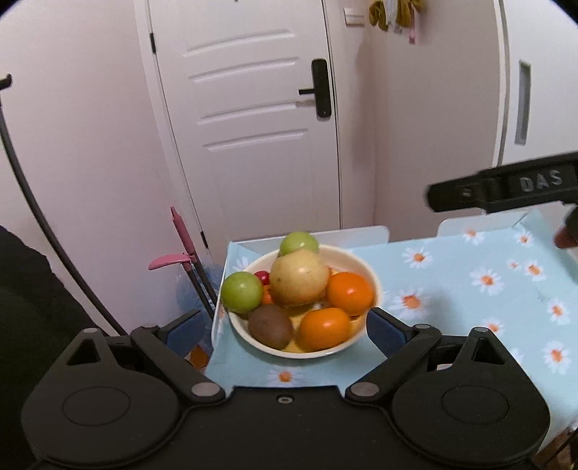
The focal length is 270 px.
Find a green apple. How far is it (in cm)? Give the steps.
Pixel: (298, 240)
Edge pixels: (280, 244), (317, 241)
Size in the image = sqrt((317 - 280)**2 + (244 - 241)**2) = 37 px
True size ~ 5.3 cm
Depth = focal length * true size / size in the image = 270 * 5.3 / 37 = 38.7 cm
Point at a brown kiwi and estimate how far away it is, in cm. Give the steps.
Pixel: (270, 325)
Edge pixels: (249, 314), (292, 336)
Size in the image = sqrt((292 - 249)**2 + (336 - 314)**2) = 48 px
True size ~ 5.8 cm
Depth = focal length * true size / size in the image = 270 * 5.8 / 48 = 32.6 cm
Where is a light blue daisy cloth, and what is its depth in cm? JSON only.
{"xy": [506, 281], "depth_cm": 33.9}
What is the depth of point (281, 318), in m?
0.311
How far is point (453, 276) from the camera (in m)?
0.373
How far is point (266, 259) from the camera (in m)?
0.414
